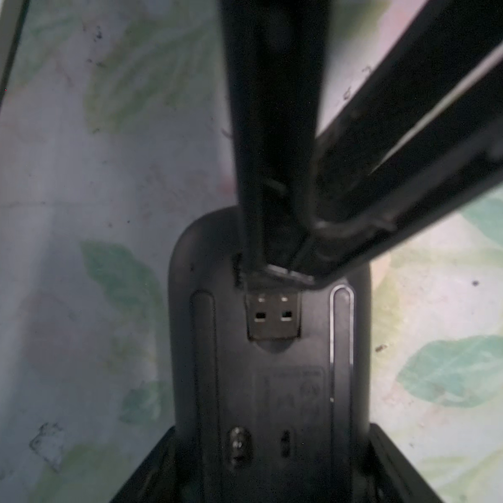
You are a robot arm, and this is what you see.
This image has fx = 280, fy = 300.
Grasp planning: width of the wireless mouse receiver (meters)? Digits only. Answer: 0.012
